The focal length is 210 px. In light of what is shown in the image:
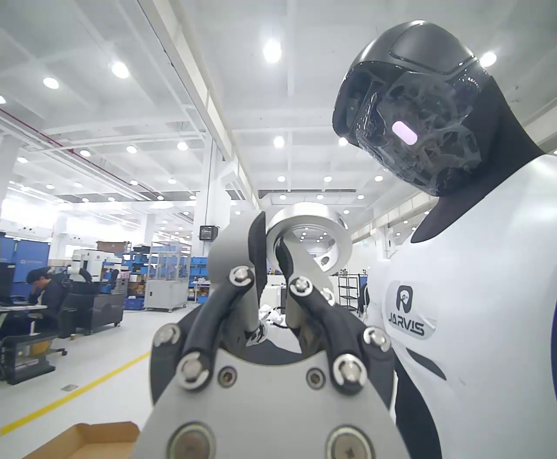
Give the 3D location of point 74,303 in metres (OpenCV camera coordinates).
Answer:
(-3.300, 1.181, 3.274)

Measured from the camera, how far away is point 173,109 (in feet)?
15.077

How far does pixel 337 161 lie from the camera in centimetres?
650.8

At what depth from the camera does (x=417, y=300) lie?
0.220m

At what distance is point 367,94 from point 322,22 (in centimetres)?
456.3

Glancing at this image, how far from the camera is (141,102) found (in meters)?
4.462

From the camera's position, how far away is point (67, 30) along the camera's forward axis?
299.6 centimetres

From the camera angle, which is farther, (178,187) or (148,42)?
(178,187)

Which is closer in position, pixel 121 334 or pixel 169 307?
pixel 121 334

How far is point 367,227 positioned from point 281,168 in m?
4.037

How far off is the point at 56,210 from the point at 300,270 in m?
9.638

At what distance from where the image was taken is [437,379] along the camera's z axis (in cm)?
19.8

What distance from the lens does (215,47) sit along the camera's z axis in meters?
3.655

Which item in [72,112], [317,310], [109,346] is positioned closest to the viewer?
[317,310]

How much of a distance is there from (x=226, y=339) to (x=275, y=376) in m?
0.024

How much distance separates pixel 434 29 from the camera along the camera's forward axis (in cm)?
23.3

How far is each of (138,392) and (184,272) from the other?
13.534 feet

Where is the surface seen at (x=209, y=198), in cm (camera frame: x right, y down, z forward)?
(-189.8, -102.3, 631.1)

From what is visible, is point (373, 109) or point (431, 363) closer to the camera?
point (431, 363)

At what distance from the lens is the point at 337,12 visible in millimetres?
3119

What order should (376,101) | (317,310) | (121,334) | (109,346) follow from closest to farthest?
1. (317,310)
2. (376,101)
3. (109,346)
4. (121,334)

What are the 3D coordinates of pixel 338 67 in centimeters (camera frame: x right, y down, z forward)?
(131.0, -325.6, 394.3)

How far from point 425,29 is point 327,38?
462.4cm
